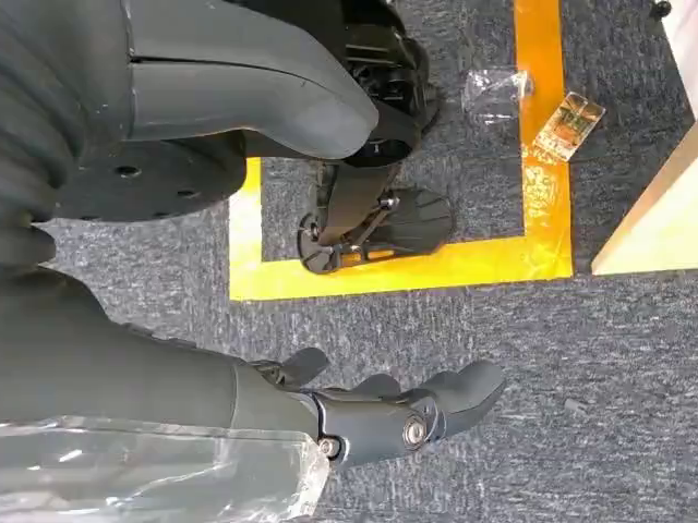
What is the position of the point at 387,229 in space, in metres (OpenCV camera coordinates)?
(0.055, -0.045, 0.657)

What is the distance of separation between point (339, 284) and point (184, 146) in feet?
1.75

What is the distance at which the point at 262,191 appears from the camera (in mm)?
774

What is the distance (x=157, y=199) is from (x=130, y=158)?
4.0 centimetres

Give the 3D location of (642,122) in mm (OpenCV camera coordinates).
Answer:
(370, -175, 569)

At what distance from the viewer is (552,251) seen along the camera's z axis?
59.3 centimetres

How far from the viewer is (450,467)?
2.002 feet

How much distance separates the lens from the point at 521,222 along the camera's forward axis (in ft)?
2.01

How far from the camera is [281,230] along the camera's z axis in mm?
753

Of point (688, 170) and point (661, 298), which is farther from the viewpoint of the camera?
point (661, 298)

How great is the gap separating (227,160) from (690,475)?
1.999ft

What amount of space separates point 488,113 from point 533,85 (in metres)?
0.07

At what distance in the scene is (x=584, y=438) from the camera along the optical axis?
1.816 ft

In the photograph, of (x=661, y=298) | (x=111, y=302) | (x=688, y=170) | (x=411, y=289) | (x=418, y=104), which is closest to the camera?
(x=688, y=170)

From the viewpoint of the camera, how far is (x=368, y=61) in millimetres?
266

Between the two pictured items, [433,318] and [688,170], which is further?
[433,318]

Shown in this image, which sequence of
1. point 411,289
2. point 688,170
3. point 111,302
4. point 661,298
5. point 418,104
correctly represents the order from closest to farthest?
1. point 688,170
2. point 418,104
3. point 661,298
4. point 411,289
5. point 111,302

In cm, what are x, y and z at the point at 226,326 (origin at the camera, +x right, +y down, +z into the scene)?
(-19.6, 10.5, 77.2)

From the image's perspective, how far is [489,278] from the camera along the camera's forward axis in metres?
0.62

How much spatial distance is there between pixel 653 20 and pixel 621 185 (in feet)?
0.72

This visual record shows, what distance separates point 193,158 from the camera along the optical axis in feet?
0.60

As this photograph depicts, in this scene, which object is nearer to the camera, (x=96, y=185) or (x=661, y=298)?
(x=96, y=185)

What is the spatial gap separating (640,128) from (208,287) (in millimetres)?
671
